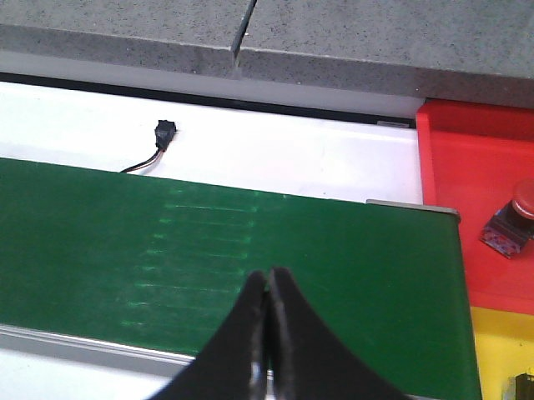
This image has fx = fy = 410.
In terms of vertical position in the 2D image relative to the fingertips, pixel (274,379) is further down.
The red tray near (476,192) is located 40.7 cm from the end effector's fingertips.
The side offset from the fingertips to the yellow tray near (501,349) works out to 19.5 cm to the right.
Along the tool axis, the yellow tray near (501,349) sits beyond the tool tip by 18.4 cm.
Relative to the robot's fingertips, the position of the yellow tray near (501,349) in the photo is lower.
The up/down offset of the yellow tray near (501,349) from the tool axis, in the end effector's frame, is 17.8 cm down.
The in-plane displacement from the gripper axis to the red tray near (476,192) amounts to 22.6 cm to the right and 8.9 cm down.
